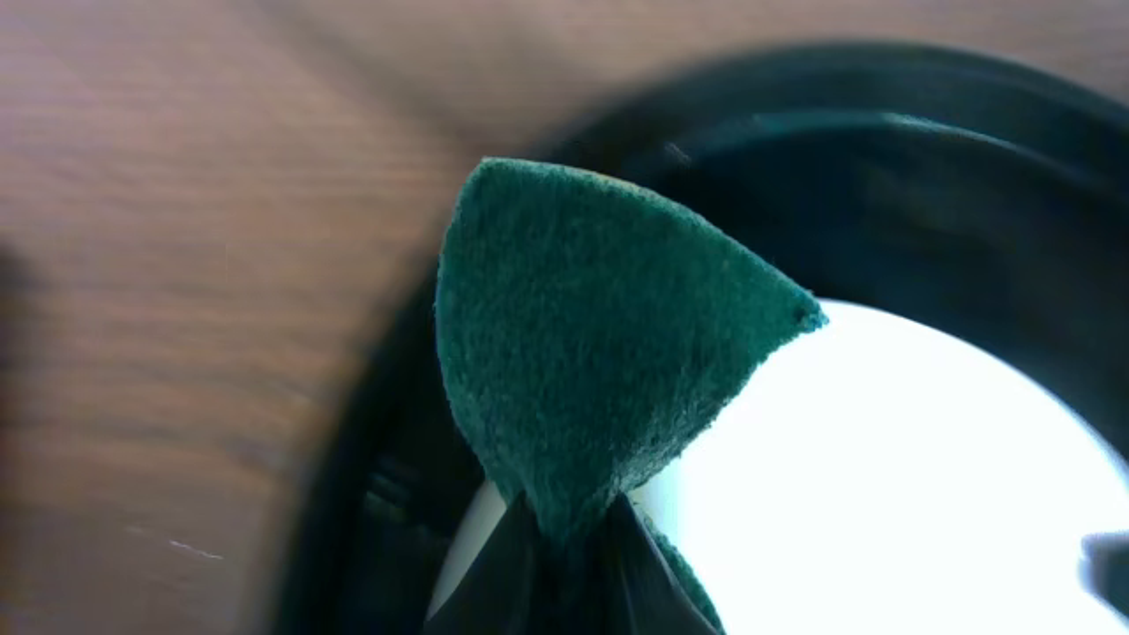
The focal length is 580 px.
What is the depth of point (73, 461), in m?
0.136
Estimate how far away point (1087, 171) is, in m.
0.196
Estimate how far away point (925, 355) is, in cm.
17.3
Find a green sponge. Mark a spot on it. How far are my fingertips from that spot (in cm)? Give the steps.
Where the fingertips would meet: pixel (562, 521), depth ≈ 9.5 cm
Green sponge: pixel (613, 314), depth ≈ 8.5 cm
Forward = object depth − fingertip depth = 8.5 − 9.5 = -1.0 cm
Right of the fingertips ≈ 0.7 cm
Down from the fingertips ≈ -3.4 cm
Total distance = √(forward² + right² + down²) = √((-1.0)² + 0.7² + (-3.4)²) = 3.6 cm
